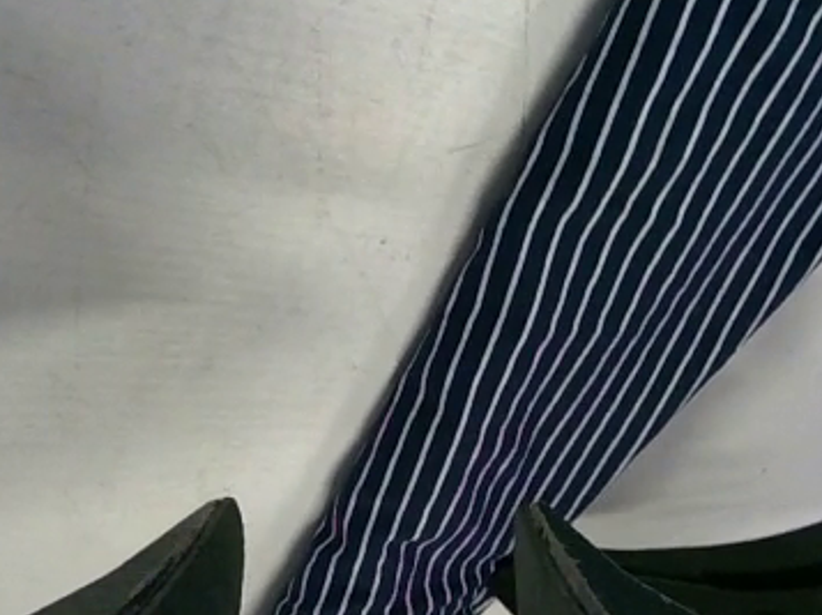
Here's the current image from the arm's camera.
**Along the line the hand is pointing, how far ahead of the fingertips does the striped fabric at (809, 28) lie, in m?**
0.105

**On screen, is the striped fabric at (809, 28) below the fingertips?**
no

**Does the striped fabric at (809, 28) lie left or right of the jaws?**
right

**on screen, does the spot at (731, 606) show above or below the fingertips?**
below

